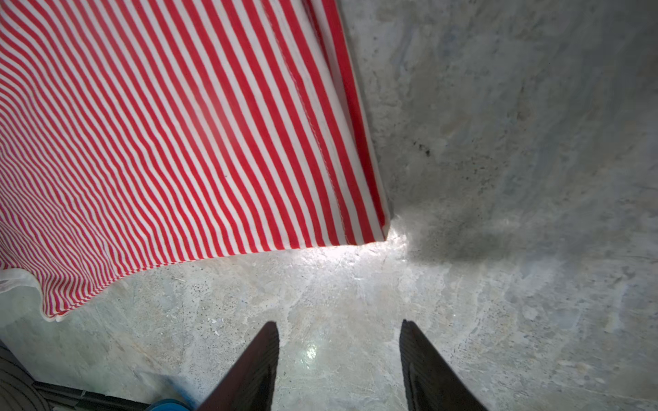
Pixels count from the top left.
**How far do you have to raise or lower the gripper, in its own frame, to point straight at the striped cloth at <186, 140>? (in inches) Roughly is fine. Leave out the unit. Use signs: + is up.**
2

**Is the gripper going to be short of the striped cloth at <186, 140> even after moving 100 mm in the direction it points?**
nope

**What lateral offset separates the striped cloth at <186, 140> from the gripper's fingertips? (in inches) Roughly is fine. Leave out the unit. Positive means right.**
-3

